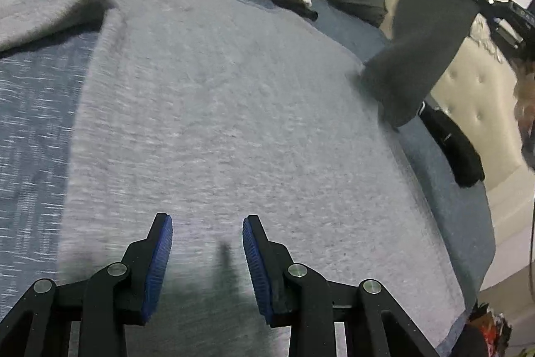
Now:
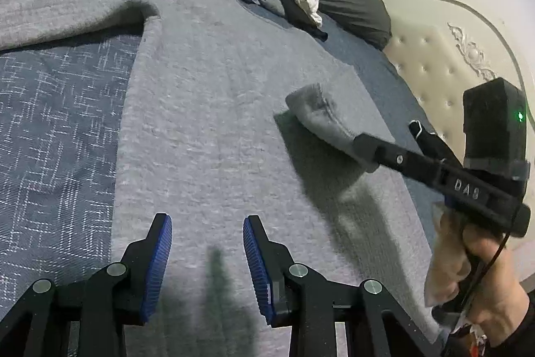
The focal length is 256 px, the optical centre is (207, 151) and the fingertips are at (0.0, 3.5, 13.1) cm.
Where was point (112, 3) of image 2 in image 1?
[70, 2]
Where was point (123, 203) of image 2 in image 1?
[69, 205]
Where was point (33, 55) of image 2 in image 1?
out of view
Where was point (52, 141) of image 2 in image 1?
[11, 147]
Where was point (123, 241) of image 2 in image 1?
[67, 244]
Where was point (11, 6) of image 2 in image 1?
out of view
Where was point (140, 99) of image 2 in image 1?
[93, 94]
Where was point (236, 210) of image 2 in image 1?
[204, 205]
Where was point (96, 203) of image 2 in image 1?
[51, 206]
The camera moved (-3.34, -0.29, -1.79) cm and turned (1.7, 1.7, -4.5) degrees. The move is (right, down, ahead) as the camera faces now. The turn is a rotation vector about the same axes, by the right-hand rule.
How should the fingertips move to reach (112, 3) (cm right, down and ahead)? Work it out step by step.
In image 1: (70, 2)
Lens distortion: too large to triangulate
Estimated depth: about 19.7 cm
Right of the camera: about -8.8 cm
Down from the camera: about -13.6 cm
From the fingertips = (right, down, depth) - fingertips = (-8.8, -13.6, 19.7) - (0.0, 3.5, 13.1) = (-8.8, -17.1, 6.6) cm
If I closed now, would that point be between the fingertips? no
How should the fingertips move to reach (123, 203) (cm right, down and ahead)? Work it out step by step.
In image 1: (69, 205)
Lens distortion: too large to triangulate
Estimated depth: about 14.4 cm
Right of the camera: about -5.0 cm
Down from the camera: about 3.1 cm
From the fingertips = (right, down, depth) - fingertips = (-5.0, 3.1, 14.4) - (0.0, 3.5, 13.1) = (-5.0, -0.4, 1.3) cm
If I closed now, would that point be between the fingertips? maybe
